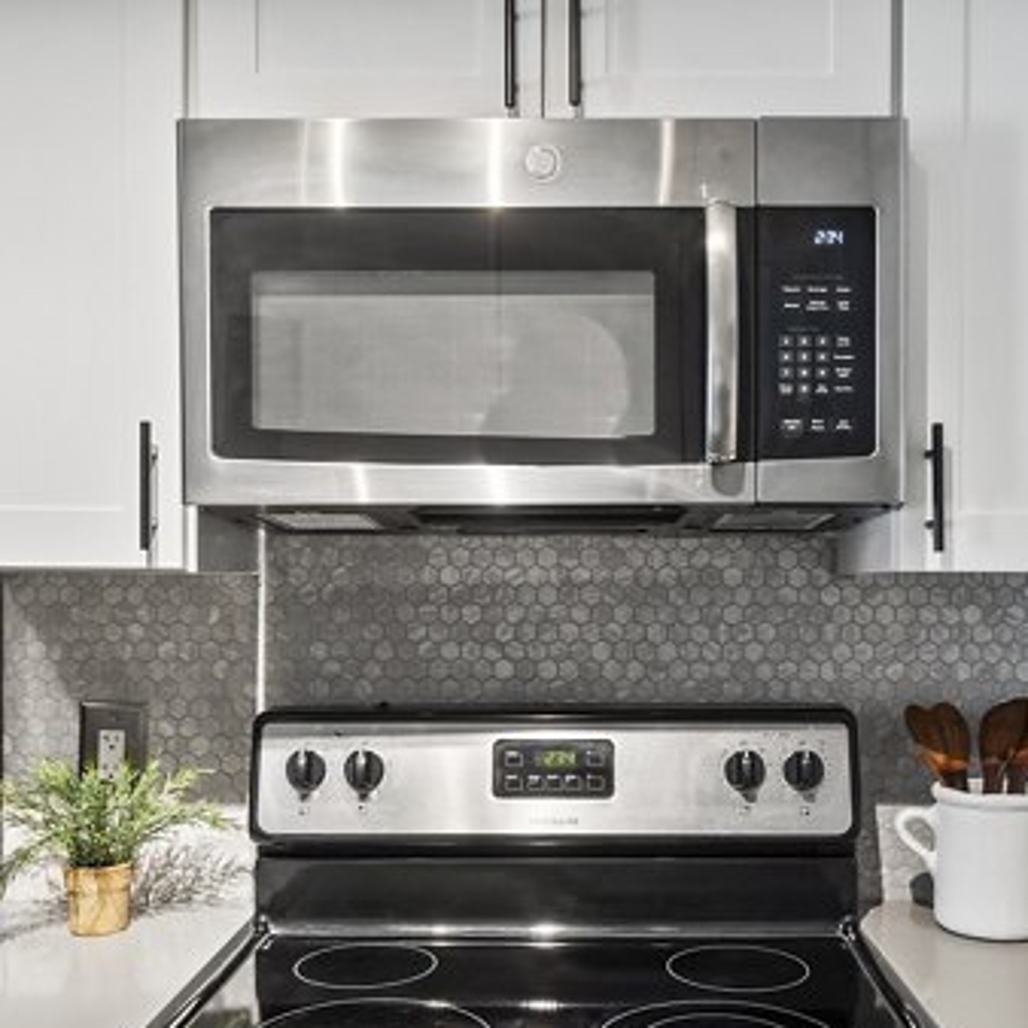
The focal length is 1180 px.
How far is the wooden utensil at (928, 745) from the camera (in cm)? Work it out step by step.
Endpoints: (942, 702), (943, 786)
Physical size ≈ 10.9 cm
Size in the image = √((943 - 942)² + (786 - 702)²) = 84 px
Distance from the camera = focal length × physical size / size in the image = 1180 × 10.9 / 84 = 153.1 cm
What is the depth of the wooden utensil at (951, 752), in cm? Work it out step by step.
Endpoints: (949, 702), (959, 791)
Physical size ≈ 11.4 cm
Size in the image = √((959 - 949)² + (791 - 702)²) = 90 px
Distance from the camera = focal length × physical size / size in the image = 1180 × 11.4 / 90 = 149.5 cm
